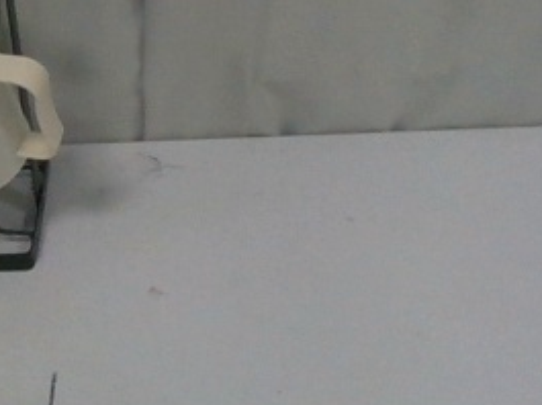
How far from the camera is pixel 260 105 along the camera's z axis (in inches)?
24.25

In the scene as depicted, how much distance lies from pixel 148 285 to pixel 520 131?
0.336 m

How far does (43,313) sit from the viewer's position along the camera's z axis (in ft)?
1.536

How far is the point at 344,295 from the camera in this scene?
1.645 ft

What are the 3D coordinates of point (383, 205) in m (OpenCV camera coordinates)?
(0.075, 0.001, 0.577)

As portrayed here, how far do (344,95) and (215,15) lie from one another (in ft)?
0.411

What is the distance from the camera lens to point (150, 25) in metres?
0.549

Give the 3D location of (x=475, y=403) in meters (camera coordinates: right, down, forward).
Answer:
(0.102, 0.102, 0.441)

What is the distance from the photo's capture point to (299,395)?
43.5cm

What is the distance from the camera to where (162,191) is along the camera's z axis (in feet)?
1.885

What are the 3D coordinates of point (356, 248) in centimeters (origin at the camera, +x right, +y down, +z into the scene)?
(5.3, 2.9, 53.8)

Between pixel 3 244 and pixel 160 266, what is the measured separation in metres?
0.103

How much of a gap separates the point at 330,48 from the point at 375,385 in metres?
0.251

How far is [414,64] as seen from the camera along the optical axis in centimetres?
61.0

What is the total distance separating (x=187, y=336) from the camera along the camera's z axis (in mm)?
464

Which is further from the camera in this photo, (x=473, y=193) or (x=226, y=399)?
(x=473, y=193)

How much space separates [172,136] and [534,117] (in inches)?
11.12

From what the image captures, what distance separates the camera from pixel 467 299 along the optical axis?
0.506 m

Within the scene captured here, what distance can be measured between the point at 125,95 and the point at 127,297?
172 mm
